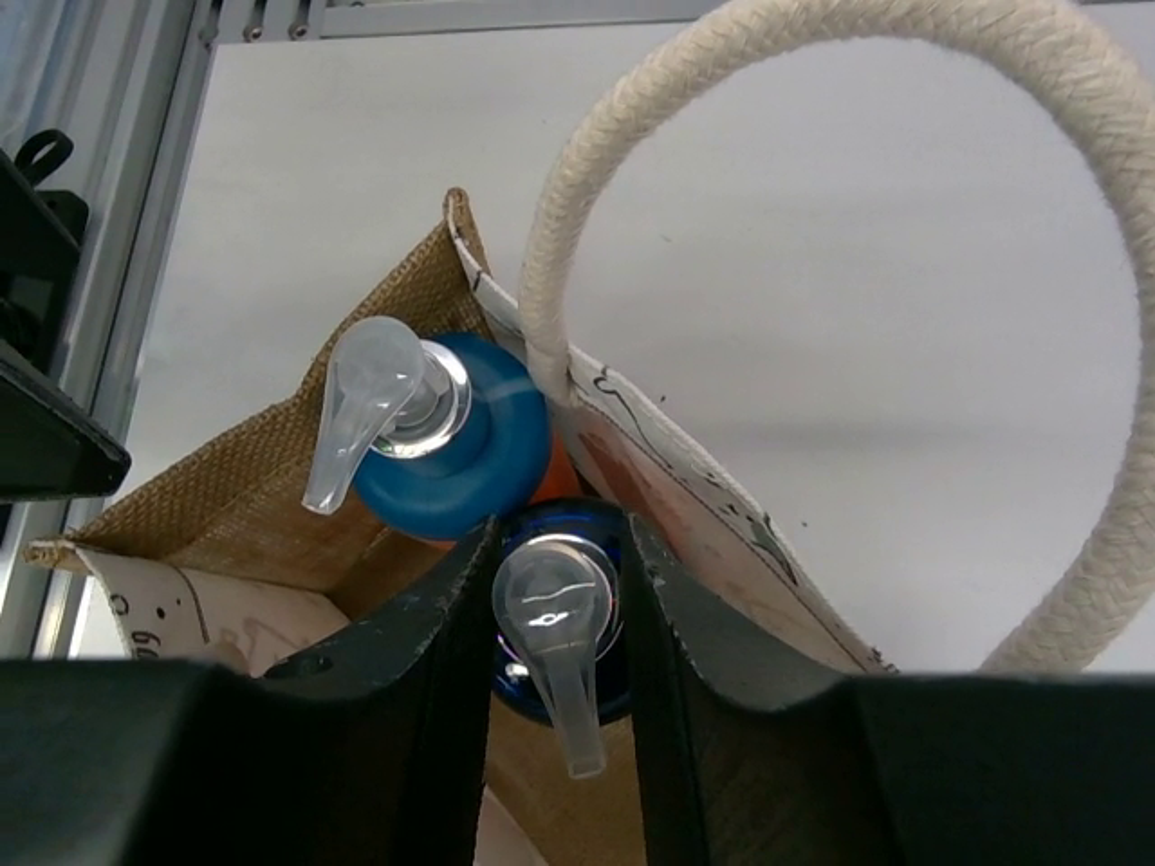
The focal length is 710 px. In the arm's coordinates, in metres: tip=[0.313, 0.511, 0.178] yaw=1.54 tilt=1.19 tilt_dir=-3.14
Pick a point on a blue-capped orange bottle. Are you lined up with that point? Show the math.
Blue-capped orange bottle: at (435, 424)
Where the gripper would land if it went straight down: (559, 534)
Offset right in the picture ~ -0.028 m
Offset up in the picture ~ 0.025 m
Picture right, in the arm's axes = (cos(yaw), sin(yaw)) = (cos(1.54), sin(1.54)) = (0.031, 1.000)
Picture up, in the arm's axes = (-sin(yaw), cos(yaw)) = (-1.000, 0.031)
Move = offset right * picture right + offset up * picture up = -0.028 * (0.031, 1.000) + 0.025 * (-1.000, 0.031) = (-0.026, -0.027) m
New position = tip + move = (0.313, 0.511) + (-0.026, -0.027) = (0.287, 0.484) m
Distance to move = sqrt((-0.026)**2 + (-0.027)**2) = 0.037 m
Lined up (within 0.02 m)? 0.037 >= 0.02, so no
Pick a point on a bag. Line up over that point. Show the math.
Bag: at (219, 533)
Where the gripper would land if it went straight down: (559, 534)
Offset right in the picture ~ -0.098 m
Offset up in the picture ~ 0.008 m
Picture right, in the arm's axes = (cos(yaw), sin(yaw)) = (cos(1.54), sin(1.54)) = (0.031, 1.000)
Picture up, in the arm's axes = (-sin(yaw), cos(yaw)) = (-1.000, 0.031)
Move = offset right * picture right + offset up * picture up = -0.098 * (0.031, 1.000) + 0.008 * (-1.000, 0.031) = (-0.011, -0.098) m
New position = tip + move = (0.313, 0.511) + (-0.011, -0.098) = (0.302, 0.413) m
Distance to move = sqrt((-0.011)**2 + (-0.098)**2) = 0.099 m
Lined up before moving (within 0.02 m)? 0.099 >= 0.02, so no
